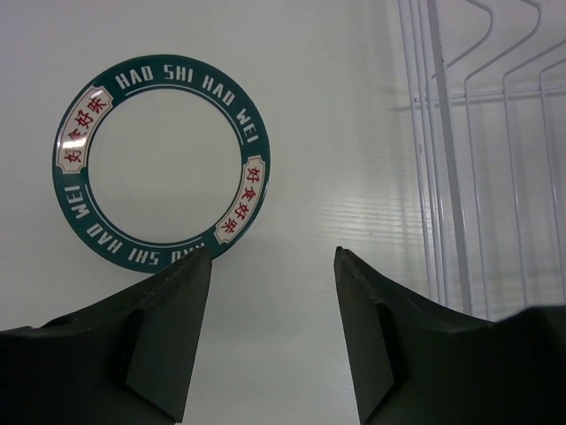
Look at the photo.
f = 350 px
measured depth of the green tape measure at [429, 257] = Not in view.
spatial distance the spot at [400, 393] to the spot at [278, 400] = 10 inches.
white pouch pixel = Not in view.
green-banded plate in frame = Yes.
